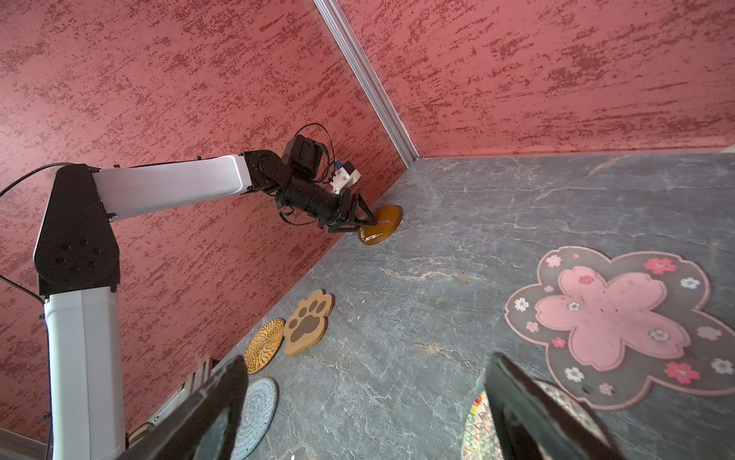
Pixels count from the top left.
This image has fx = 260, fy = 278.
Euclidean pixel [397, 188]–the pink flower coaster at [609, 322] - 488 mm
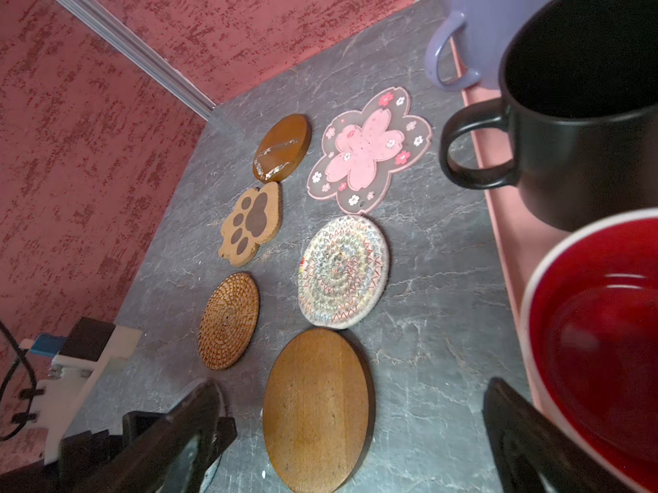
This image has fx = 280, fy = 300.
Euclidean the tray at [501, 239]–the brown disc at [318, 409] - 182 mm
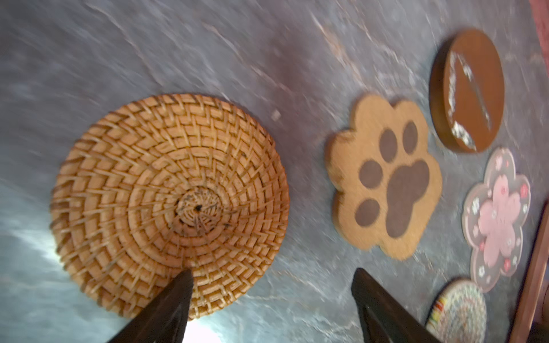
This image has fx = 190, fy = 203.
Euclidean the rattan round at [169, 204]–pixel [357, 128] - 124 mm
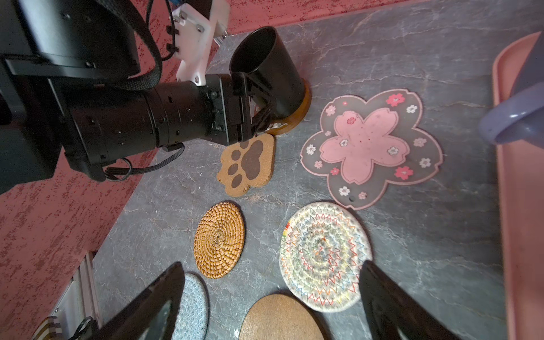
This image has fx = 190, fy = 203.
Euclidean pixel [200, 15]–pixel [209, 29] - 12 mm
